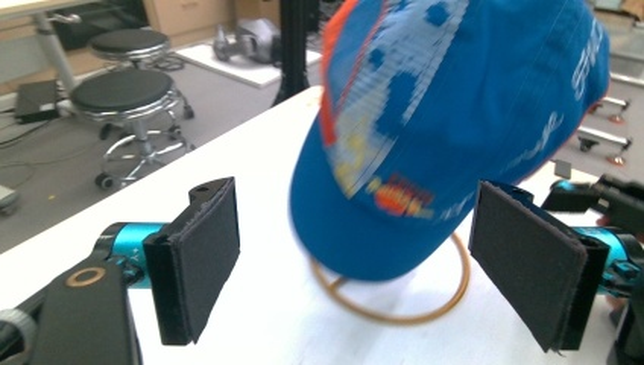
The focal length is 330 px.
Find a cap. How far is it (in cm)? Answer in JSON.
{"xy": [456, 114], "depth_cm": 16.7}
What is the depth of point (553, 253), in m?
0.068
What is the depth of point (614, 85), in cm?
246.8
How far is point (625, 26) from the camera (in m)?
3.629
